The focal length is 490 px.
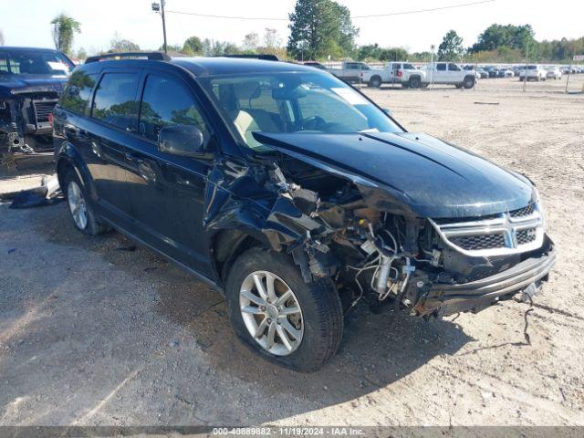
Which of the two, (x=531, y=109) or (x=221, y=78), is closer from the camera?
(x=221, y=78)

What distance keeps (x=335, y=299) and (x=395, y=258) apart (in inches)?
18.5

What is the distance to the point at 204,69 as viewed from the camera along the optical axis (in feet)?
12.6

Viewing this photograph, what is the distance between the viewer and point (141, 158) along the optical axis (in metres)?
3.97

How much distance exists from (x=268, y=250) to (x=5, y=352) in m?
2.02

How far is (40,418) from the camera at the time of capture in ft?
9.12

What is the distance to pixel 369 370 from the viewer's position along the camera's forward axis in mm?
3182

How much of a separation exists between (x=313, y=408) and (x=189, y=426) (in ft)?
2.31

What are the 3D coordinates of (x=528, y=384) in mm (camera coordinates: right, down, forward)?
(1459, 1021, 3041)

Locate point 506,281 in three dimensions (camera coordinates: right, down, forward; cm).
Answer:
(120, 35, 277)

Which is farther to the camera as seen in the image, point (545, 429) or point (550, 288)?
point (550, 288)

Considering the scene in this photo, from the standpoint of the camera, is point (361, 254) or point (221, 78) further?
point (221, 78)

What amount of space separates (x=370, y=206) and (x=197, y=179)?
4.38 ft

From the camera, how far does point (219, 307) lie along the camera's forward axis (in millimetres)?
3953

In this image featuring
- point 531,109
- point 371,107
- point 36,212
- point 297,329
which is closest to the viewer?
point 297,329

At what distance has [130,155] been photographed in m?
4.12

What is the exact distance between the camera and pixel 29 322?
3781mm

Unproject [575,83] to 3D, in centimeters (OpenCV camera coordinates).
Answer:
(2299, -1099, 4003)

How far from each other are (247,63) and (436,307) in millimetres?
2703

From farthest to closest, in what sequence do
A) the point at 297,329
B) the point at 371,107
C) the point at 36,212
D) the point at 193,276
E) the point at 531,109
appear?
the point at 531,109 → the point at 36,212 → the point at 371,107 → the point at 193,276 → the point at 297,329

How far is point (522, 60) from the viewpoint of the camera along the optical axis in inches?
2968

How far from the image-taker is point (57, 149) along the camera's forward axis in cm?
561

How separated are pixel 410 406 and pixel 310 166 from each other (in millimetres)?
1522
